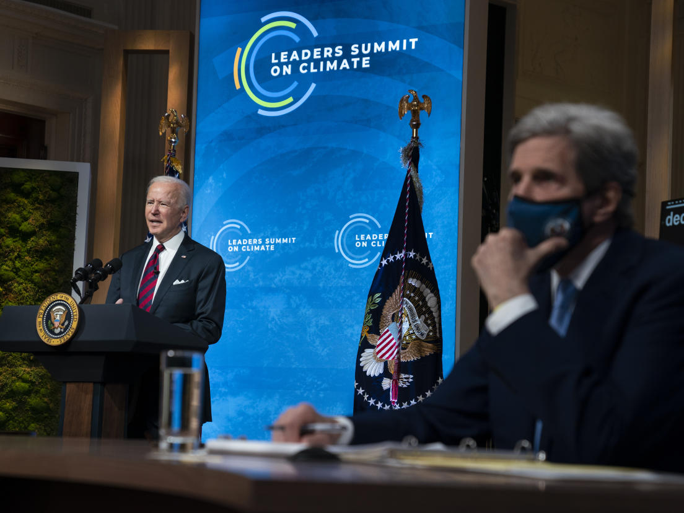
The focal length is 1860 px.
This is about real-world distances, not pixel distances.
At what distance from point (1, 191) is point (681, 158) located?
648cm

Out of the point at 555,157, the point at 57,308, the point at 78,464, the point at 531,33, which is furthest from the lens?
the point at 531,33

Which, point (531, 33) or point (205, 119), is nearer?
point (205, 119)

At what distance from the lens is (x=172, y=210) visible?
856cm

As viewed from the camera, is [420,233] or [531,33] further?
[531,33]

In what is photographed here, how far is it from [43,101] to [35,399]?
3.03 m

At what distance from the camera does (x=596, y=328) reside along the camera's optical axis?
2776 millimetres

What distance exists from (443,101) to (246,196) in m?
1.89

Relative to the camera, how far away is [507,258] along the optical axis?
2.73 meters

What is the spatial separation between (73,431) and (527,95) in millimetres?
10528

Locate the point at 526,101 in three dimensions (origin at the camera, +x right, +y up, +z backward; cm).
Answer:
(167, 140, -1682)

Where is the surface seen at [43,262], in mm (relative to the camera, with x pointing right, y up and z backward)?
(-2072, -41, -12909)

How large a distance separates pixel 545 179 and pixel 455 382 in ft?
1.82

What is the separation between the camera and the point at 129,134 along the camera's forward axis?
49.3ft

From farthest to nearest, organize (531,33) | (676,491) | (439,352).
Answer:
(531,33)
(439,352)
(676,491)

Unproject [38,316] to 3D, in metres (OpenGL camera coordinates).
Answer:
(-1.11, -0.22, -6.83)

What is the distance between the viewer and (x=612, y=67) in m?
18.0

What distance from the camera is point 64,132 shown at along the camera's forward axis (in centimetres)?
1507

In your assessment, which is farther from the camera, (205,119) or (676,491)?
(205,119)

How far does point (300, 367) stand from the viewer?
1126 centimetres

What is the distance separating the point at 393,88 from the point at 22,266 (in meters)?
3.28

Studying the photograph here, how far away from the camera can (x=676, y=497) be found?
1806mm

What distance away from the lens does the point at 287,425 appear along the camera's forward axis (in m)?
2.92
